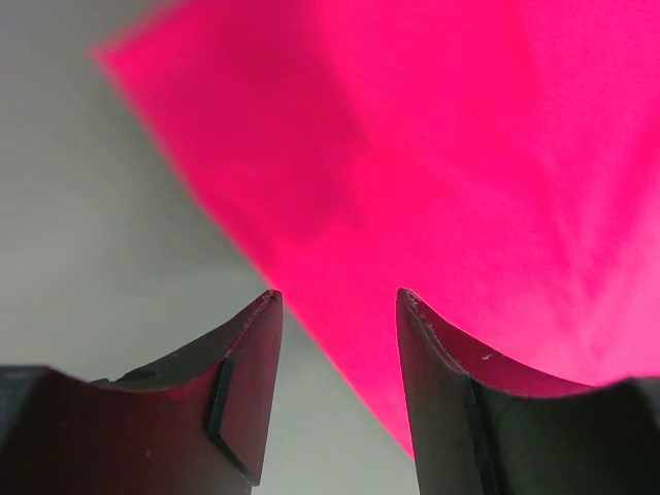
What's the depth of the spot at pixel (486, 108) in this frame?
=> 16.6 cm
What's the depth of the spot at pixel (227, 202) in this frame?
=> 15.3 cm
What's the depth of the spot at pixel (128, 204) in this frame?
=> 14.4 cm
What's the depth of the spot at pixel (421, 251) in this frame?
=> 18.3 cm
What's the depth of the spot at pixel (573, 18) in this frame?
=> 16.2 cm
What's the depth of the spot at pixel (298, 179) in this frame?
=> 15.7 cm
